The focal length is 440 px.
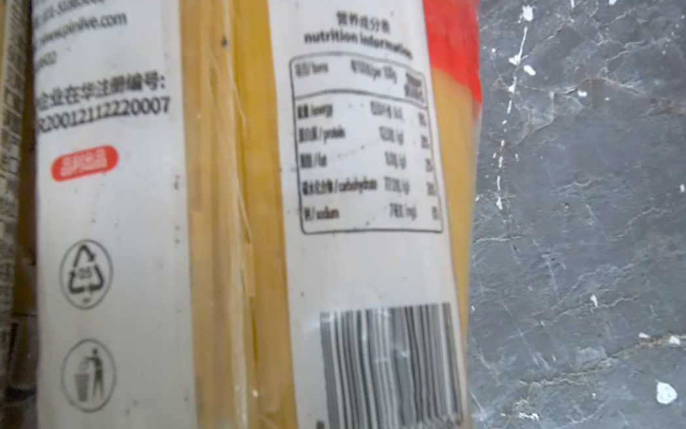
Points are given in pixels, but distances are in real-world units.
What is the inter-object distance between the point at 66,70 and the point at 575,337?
0.518ft

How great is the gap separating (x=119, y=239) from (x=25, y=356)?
0.099 ft

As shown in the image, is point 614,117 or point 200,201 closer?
point 200,201

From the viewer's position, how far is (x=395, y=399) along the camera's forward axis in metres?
0.07

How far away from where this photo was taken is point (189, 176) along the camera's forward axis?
73 millimetres

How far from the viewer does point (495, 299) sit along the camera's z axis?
14.6 cm

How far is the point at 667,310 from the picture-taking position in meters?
0.16

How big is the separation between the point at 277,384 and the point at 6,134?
0.06 meters

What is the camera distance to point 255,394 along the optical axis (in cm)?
6.6

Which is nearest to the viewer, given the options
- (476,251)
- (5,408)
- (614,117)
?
(5,408)

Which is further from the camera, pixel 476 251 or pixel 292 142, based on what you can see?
pixel 476 251

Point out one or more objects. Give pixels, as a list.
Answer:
- white-labelled clear spaghetti bag (240, 185)

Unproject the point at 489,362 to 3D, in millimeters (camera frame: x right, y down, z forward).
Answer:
(45, 44, 141)

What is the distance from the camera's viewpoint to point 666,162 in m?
0.17

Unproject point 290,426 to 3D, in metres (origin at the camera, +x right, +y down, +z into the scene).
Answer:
(-0.008, 0.031, 0.066)

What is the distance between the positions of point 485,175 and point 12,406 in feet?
0.46

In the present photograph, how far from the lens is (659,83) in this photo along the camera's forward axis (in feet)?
0.58

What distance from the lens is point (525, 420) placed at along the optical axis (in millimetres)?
140
